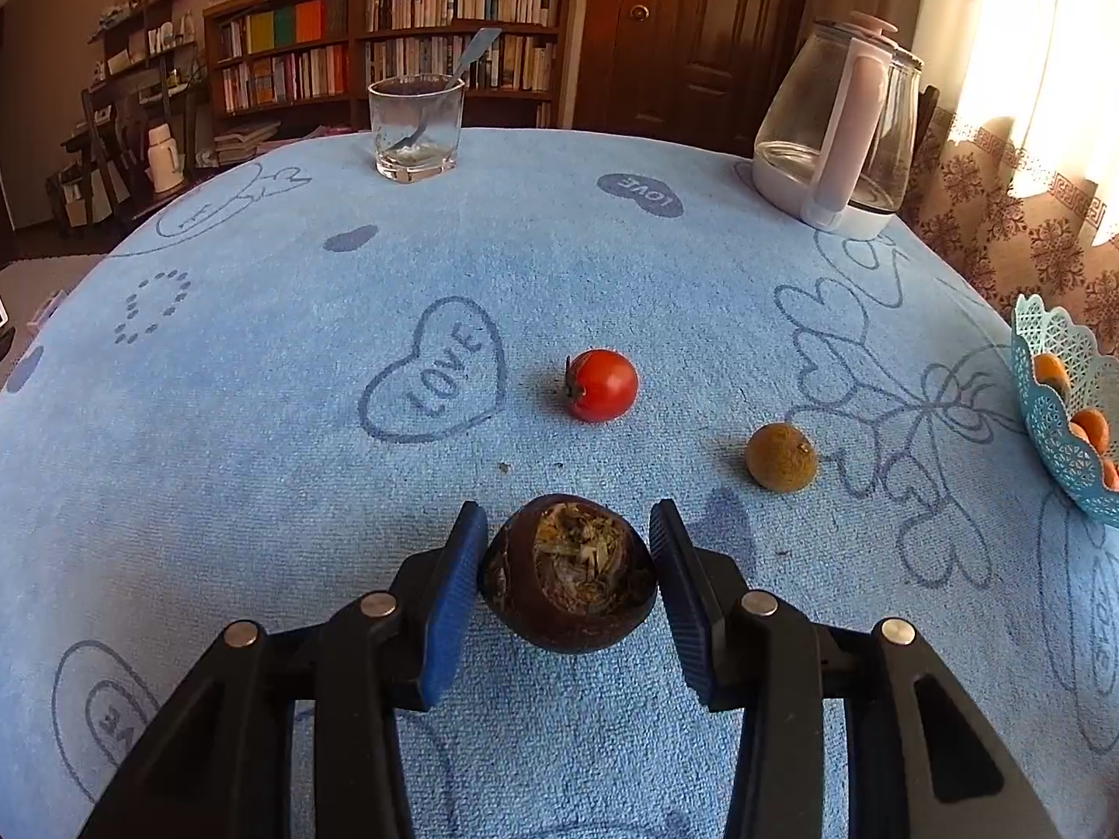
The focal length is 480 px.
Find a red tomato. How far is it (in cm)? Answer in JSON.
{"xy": [601, 381], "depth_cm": 17.1}
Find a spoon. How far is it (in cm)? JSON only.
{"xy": [484, 37], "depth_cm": 25.3}
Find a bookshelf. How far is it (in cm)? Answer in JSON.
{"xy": [402, 19], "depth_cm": 131.7}
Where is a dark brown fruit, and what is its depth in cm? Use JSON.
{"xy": [566, 574], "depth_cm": 9.8}
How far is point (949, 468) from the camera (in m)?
0.180
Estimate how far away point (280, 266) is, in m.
0.226
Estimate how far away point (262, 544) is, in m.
0.127
